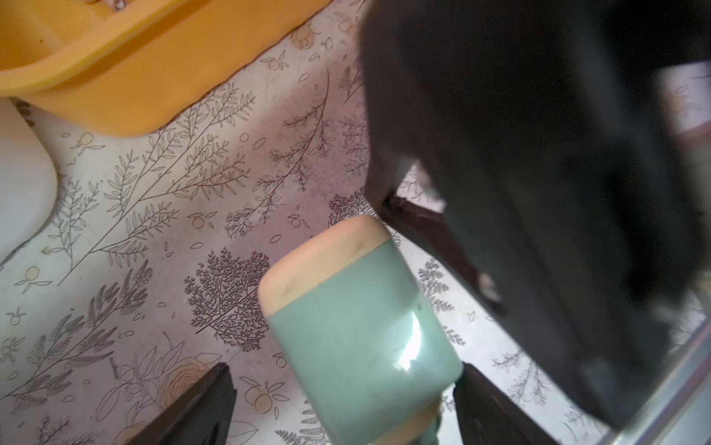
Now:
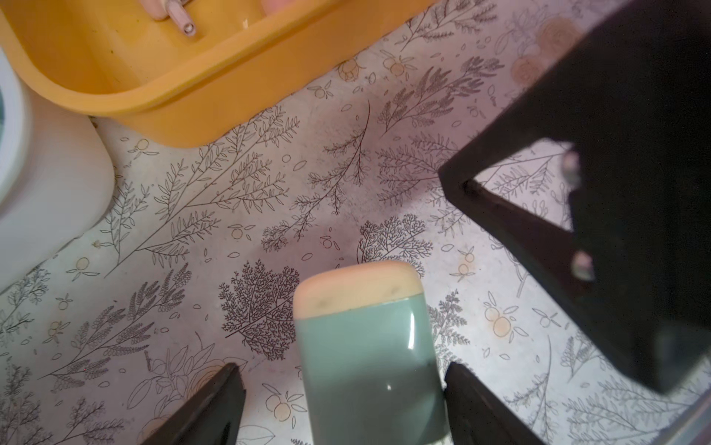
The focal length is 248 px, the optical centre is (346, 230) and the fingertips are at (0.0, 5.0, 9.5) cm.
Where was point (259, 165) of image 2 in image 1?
[215, 148]
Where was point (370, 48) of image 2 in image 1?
[323, 11]
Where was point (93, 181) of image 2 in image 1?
[31, 181]
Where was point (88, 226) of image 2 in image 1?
[32, 232]
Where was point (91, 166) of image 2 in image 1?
[26, 163]
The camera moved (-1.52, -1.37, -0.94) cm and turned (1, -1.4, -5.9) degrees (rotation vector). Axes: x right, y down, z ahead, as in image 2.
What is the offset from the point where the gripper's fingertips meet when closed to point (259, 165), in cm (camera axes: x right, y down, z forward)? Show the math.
Same point in image 1: (215, 148)
Lens distortion: small
With the camera's turn undone = (215, 148) rotated by (-1, 1.4, 5.9) degrees = (232, 141)
Shift in x = 232 - 259 = -27 px
Pixels from centre = 232 - 346 = -114 px
Depth = (focal length * move right - pixels from centre * move ahead) / shift = (248 * (-1.52) - (-114) * (-0.94)) / (-27) = (-376.96 - 107.16) / (-27) = -484.12 / (-27) = 17.9 cm
Right of the camera: about -6.3 cm
Down from the camera: about -4.4 cm
Offset = (right, down, depth) - fingertips = (-6.3, -4.4, 17.9) - (0.0, 5.0, 9.5) = (-6.3, -9.4, 8.4) cm
Would closing now pinch that exact spot? no
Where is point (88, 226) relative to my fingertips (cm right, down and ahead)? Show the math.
Same point in image 1: (32, 232)
Lens distortion: small
With the camera's turn undone = (32, 232) rotated by (-1, 1.4, 5.9) degrees = (49, 205)
Shift in x = 49 - 88 = -39 px
Pixels from centre = 49 - 346 = -297 px
Depth = (focal length * move right - pixels from centre * move ahead) / shift = (248 * (-1.52) - (-297) * (-0.94)) / (-39) = (-376.96 - 279.18) / (-39) = -656.14 / (-39) = 16.8 cm
Right of the camera = (x - centre x) * depth / focal length = (88 - 346) * 16.8 / 248 = -17.5 cm
Down from the camera = (y - centre y) * depth / focal length = (226 - 230) * 16.8 / 248 = -0.3 cm
Offset = (right, down, depth) - fingertips = (-17.5, -0.3, 16.8) - (0.0, 5.0, 9.5) = (-17.5, -5.3, 7.3) cm
Would closing now pinch that exact spot? no
